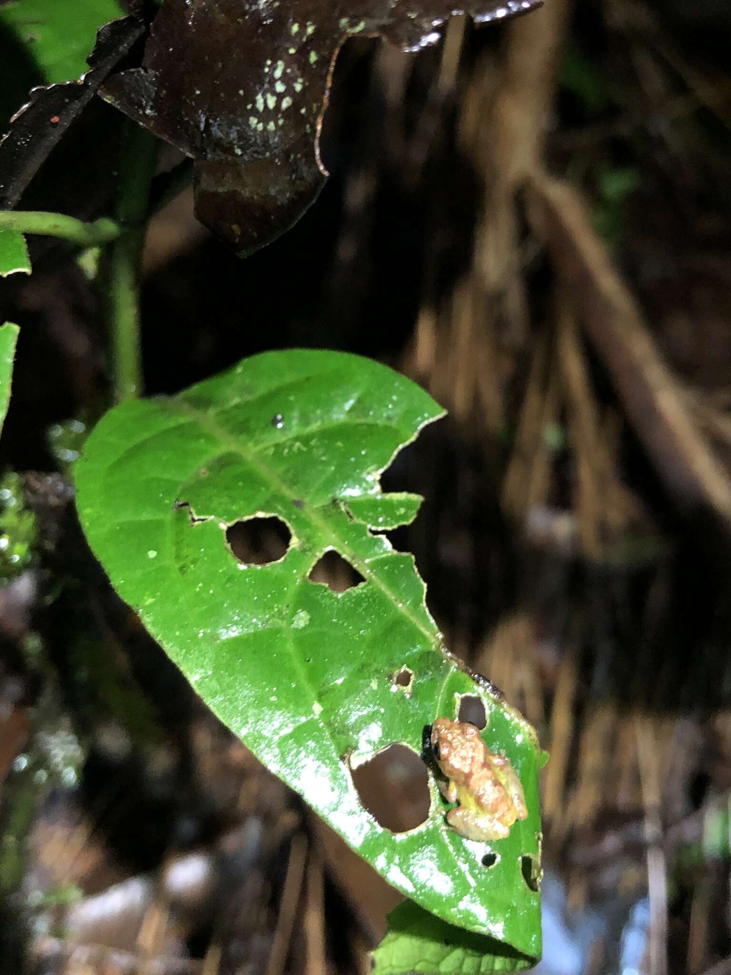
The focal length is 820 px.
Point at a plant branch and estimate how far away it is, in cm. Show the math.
Pixel: (129, 260)
Edge pixels: (119, 401), (136, 126)
Apparent size = √((136 - 119)² + (401 - 126)²) = 276 px
Real size ≈ 5.0 cm
Depth = focal length × real size / apparent size = 820 × 5.0 / 276 = 14.9 cm
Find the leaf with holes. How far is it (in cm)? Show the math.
Pixel: (291, 618)
Edge pixels: (183, 394), (529, 955)
Apparent size = √((529 - 183)² + (955 - 394)²) = 659 px
Real size ≈ 9.5 cm
Depth = focal length × real size / apparent size = 820 × 9.5 / 659 = 11.8 cm
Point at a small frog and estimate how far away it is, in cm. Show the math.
Pixel: (476, 782)
Edge pixels: (442, 718), (504, 838)
Apparent size = √((504 - 442)² + (838 - 718)²) = 135 px
Real size ≈ 1.8 cm
Depth = focal length × real size / apparent size = 820 × 1.8 / 135 = 10.9 cm
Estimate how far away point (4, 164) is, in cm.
11.4
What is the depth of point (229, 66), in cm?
11.6
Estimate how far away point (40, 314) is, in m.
0.21
